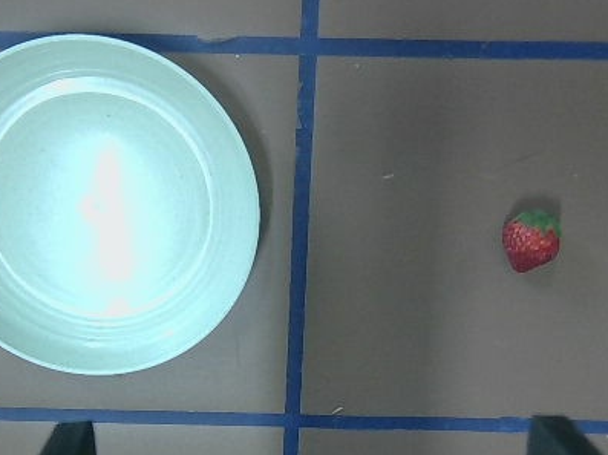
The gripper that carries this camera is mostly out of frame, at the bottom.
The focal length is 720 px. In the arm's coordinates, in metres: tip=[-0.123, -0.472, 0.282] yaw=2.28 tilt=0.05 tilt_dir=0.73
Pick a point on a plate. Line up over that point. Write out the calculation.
Plate: at (88, 209)
Where the gripper would land: (287, 204)
Offset right in the picture ≈ -0.120 m
Offset up in the picture ≈ 0.000 m
Picture right, in the arm's axes = (cos(yaw), sin(yaw)) = (cos(2.28), sin(2.28)) = (-0.651, 0.759)
Picture up, in the arm's axes = (-sin(yaw), cos(yaw)) = (-0.759, -0.651)
Move = offset right · picture right + offset up · picture up = -0.120 · (-0.651, 0.759) + 0.000 · (-0.759, -0.651) = (0.078, -0.091) m
New position = tip + move = (-0.123, -0.472) + (0.078, -0.091) = (-0.045, -0.563) m
Length of the move = √(0.078² + (-0.091)²) = 0.120 m
Already lined up (within 0.02 m)? 0.120 ≥ 0.02, so no
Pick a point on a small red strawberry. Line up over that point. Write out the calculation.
Small red strawberry: at (530, 238)
Where the gripper would land: (287, 204)
Offset right in the picture ≈ 0.139 m
Offset up in the picture ≈ -0.018 m
Picture right, in the arm's axes = (cos(yaw), sin(yaw)) = (cos(2.28), sin(2.28)) = (-0.651, 0.759)
Picture up, in the arm's axes = (-sin(yaw), cos(yaw)) = (-0.759, -0.651)
Move = offset right · picture right + offset up · picture up = 0.139 · (-0.651, 0.759) + (-0.018) · (-0.759, -0.651) = (-0.077, 0.117) m
New position = tip + move = (-0.123, -0.472) + (-0.077, 0.117) = (-0.200, -0.355) m
Length of the move = √((-0.077)² + 0.117²) = 0.140 m
Already lined up (within 0.02 m)? 0.140 ≥ 0.02, so no
